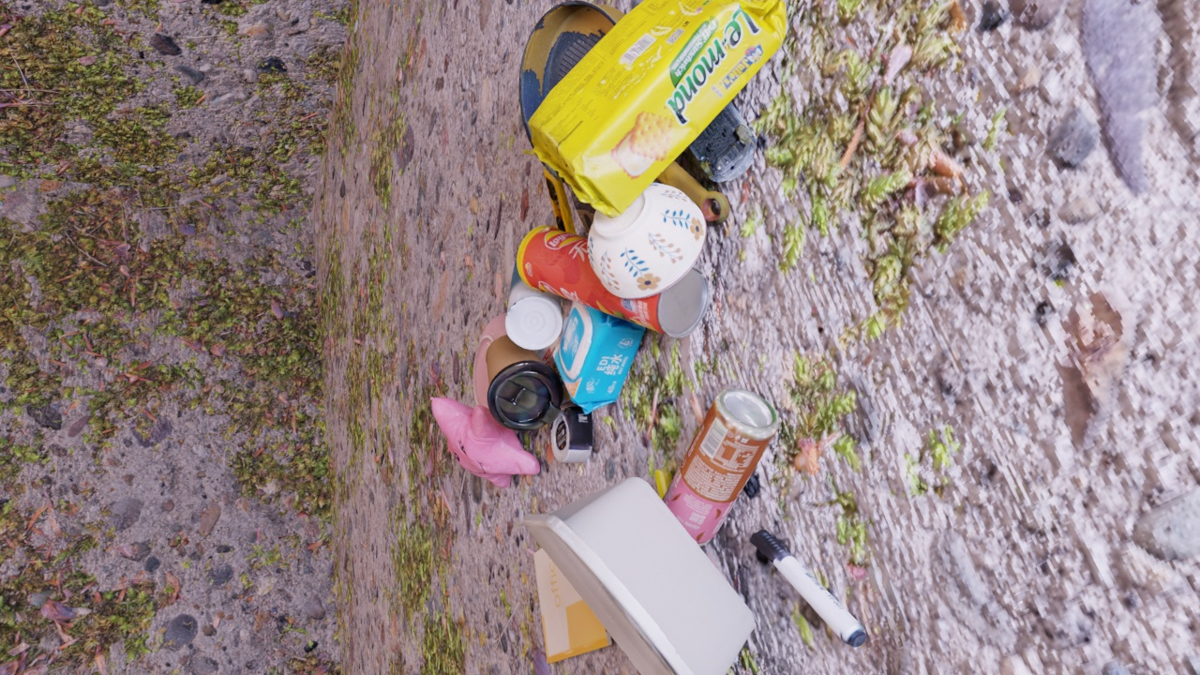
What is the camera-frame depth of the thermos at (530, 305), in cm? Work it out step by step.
Edge pixels: (516, 271), (517, 345)
Physical span across the view ~ 9.1 cm
Span in pixels = sqrt((517 - 516)**2 + (345 - 271)**2) = 74 px
Focal length ~ 860 px
Depth = focal length * physical span / span in pixels = 860 * 9.1 / 74 = 105.8 cm
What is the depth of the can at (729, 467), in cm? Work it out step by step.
Edge pixels: (757, 394), (682, 525)
Physical span across the view ~ 13.1 cm
Span in pixels = sqrt((757 - 682)**2 + (525 - 394)**2) = 151 px
Depth = focal length * physical span / span in pixels = 860 * 13.1 / 151 = 74.6 cm
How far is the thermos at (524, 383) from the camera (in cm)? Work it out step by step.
Edge pixels: (504, 335), (504, 426)
Physical span across the view ~ 11.3 cm
Span in pixels = 426 - 335 = 91 px
Depth = focal length * physical span / span in pixels = 860 * 11.3 / 91 = 106.8 cm
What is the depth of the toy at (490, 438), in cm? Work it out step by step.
Edge pixels: (433, 397), (528, 475)
Physical span across the view ~ 17.6 cm
Span in pixels = sqrt((528 - 433)**2 + (475 - 397)**2) = 123 px
Depth = focal length * physical span / span in pixels = 860 * 17.6 / 123 = 123.1 cm
